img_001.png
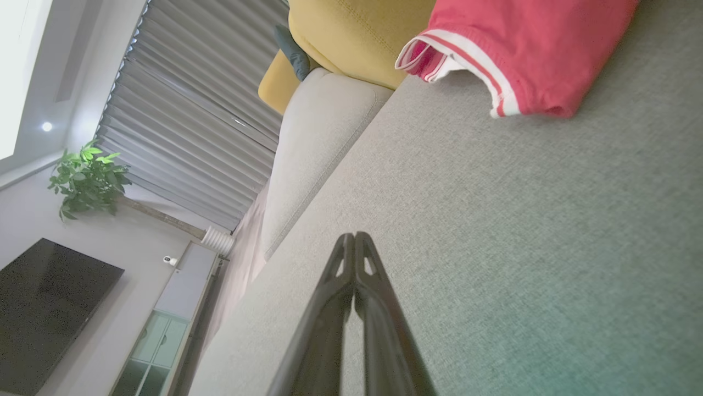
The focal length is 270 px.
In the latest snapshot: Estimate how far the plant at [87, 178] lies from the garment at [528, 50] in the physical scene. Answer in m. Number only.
3.85

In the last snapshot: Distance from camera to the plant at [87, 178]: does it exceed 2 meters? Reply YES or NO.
YES

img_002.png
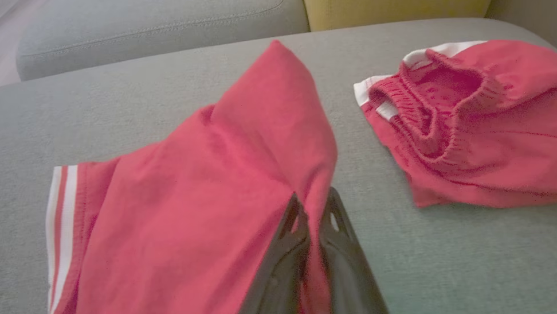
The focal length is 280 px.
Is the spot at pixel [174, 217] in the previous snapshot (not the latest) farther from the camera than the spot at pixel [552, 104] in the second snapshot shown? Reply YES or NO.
YES

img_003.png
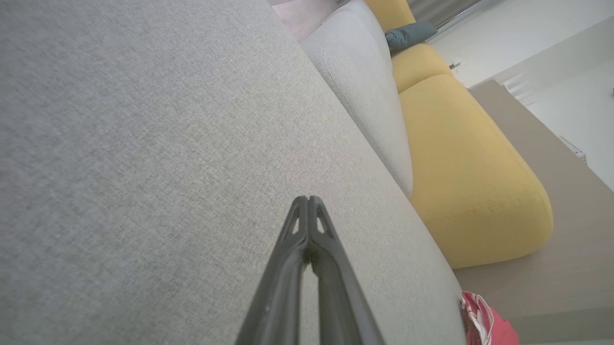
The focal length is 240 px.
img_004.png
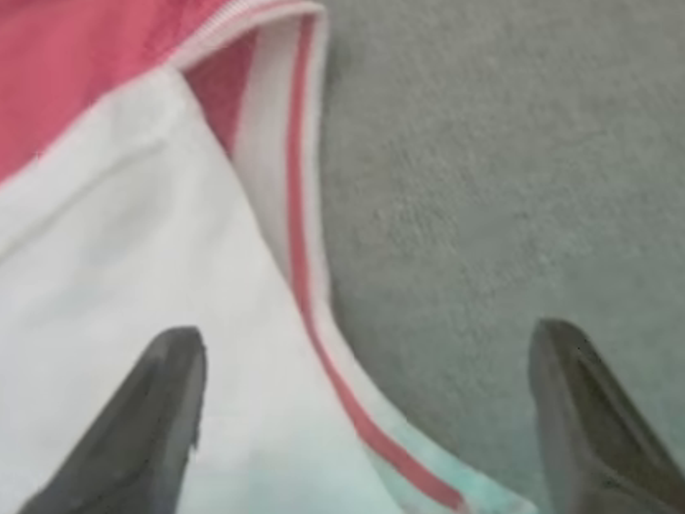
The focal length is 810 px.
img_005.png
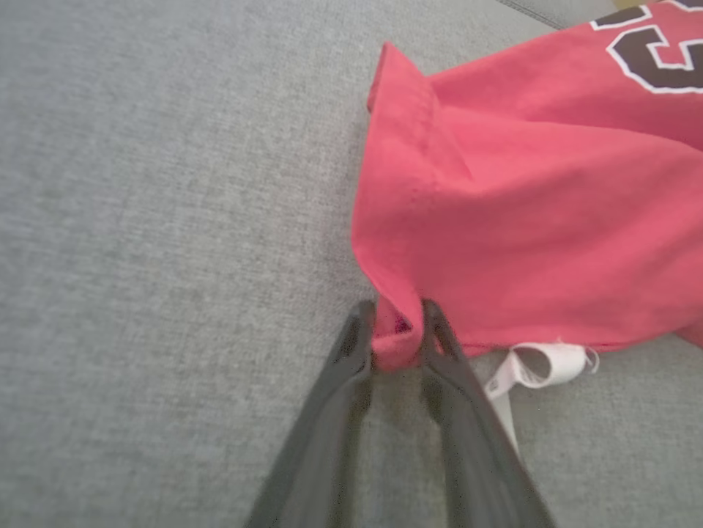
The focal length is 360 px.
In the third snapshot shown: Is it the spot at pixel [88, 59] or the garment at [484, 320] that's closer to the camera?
spot at pixel [88, 59]

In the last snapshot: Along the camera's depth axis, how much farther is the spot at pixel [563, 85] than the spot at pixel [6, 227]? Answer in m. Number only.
0.06

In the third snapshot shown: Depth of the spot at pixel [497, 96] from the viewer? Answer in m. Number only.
1.43

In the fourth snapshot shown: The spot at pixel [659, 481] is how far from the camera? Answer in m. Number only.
0.08

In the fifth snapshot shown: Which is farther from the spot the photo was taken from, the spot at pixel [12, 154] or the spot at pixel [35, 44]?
spot at pixel [35, 44]

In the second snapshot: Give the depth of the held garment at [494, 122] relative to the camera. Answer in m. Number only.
0.18

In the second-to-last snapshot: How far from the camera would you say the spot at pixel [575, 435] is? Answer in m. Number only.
0.09

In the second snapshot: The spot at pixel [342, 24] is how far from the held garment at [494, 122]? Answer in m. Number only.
0.36

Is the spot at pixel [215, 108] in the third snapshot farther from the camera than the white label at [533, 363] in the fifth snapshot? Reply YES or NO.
YES

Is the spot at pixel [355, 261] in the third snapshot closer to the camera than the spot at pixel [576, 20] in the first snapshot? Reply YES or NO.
NO

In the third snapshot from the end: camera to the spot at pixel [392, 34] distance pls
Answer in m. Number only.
2.15

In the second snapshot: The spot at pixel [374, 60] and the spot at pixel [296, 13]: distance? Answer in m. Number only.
0.30

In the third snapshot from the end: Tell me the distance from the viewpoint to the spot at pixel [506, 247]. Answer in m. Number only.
0.73

